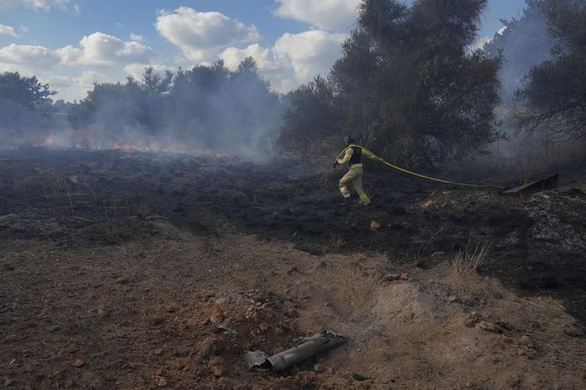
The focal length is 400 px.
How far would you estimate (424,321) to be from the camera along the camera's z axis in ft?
13.9

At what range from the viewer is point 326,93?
19.0m

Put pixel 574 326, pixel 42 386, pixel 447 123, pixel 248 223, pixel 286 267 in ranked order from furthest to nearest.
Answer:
pixel 447 123
pixel 248 223
pixel 286 267
pixel 574 326
pixel 42 386

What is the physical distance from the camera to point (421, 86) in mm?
13938

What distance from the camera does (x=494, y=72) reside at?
13.9m

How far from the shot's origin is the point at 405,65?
579 inches

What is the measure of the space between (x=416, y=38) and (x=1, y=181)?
15618mm

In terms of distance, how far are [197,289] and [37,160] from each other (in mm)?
18585

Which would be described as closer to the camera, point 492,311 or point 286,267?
point 492,311

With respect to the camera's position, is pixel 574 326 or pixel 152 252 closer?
pixel 574 326

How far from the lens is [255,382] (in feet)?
10.9

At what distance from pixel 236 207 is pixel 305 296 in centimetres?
567

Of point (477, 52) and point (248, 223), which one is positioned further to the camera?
point (477, 52)

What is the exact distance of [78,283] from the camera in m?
5.15

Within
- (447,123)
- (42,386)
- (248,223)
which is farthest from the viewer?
(447,123)

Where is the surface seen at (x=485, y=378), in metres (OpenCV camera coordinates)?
(1.55, 1.48, 3.25)

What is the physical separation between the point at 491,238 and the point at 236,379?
5.38 meters

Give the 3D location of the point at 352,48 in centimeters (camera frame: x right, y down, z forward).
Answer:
(265, -653, 1795)

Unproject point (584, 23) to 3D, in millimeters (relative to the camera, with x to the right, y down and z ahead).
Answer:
(9197, -5412, 12742)

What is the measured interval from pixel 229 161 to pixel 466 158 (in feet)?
42.5

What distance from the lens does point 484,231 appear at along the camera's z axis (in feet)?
24.1

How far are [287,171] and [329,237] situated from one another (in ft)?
35.7

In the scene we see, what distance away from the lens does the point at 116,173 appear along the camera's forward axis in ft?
54.8
